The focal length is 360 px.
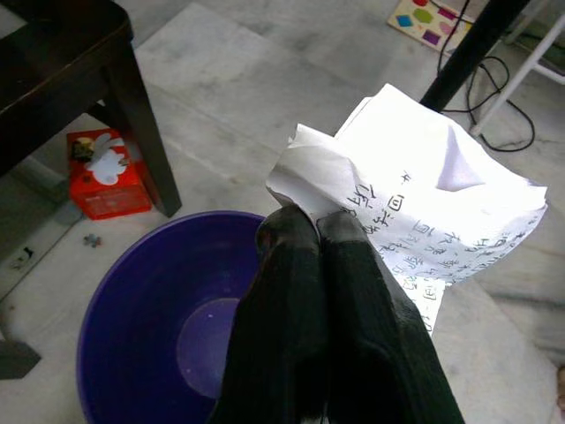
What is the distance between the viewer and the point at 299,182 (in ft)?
0.321

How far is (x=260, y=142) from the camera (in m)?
0.794

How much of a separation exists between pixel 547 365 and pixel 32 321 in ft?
3.091

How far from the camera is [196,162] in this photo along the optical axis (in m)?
0.755

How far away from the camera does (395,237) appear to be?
0.353 feet

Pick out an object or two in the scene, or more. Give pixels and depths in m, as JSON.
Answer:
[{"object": "crumpled paper", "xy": [424, 203], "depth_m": 0.100}]

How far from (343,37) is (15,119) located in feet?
2.776

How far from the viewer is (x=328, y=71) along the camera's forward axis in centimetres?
88.7

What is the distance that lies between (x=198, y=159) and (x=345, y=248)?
72.0cm

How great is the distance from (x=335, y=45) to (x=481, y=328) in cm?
73.6

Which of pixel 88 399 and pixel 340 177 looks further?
pixel 88 399

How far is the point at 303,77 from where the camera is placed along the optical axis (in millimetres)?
872

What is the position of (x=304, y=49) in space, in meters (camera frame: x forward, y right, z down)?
(0.903, 0.056, -0.403)

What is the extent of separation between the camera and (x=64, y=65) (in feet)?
0.943

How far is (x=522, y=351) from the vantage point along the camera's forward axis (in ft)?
2.280

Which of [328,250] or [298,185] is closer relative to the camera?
[328,250]

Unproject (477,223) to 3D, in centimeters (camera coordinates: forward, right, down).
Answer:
(10.4, 5.7, 0.4)

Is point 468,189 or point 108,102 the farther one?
point 108,102
